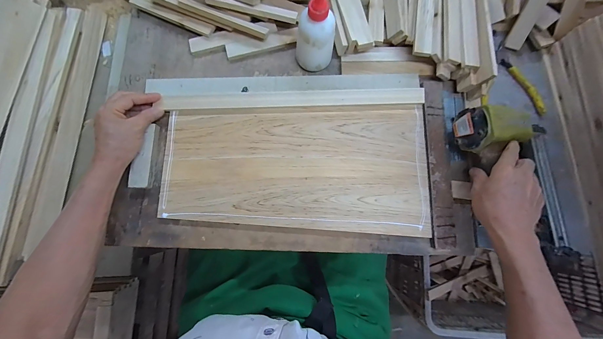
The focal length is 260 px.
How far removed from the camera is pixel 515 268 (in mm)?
294

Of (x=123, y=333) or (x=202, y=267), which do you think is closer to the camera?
(x=202, y=267)

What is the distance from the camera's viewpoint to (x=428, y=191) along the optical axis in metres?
0.414

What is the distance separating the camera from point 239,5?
1.443ft

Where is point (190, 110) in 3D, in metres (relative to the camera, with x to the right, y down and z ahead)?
(-0.187, -0.099, 0.433)

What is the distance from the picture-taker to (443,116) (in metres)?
0.438

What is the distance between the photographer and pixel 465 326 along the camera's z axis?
75.1 centimetres

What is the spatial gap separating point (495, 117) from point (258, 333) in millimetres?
425

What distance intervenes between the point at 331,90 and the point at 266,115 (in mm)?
118

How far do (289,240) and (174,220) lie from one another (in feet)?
0.600

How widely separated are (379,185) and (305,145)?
13.7cm

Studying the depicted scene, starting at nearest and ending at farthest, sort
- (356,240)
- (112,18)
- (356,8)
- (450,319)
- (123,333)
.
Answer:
(356,240) → (356,8) → (112,18) → (123,333) → (450,319)

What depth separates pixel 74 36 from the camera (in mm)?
467

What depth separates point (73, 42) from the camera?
46.5cm

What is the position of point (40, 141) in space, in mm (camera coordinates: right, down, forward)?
(-431, -47, 424)

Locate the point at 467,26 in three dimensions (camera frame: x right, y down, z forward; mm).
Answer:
(280, -242, 433)

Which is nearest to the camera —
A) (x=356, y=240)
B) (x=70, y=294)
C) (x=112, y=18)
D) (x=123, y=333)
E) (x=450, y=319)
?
(x=70, y=294)

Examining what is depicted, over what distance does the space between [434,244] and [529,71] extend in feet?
1.208

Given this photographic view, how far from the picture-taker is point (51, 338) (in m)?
0.273

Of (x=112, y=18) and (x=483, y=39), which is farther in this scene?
(x=112, y=18)

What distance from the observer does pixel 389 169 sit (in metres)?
0.424

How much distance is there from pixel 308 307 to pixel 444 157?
1.076 ft

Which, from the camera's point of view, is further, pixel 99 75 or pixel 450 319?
pixel 450 319
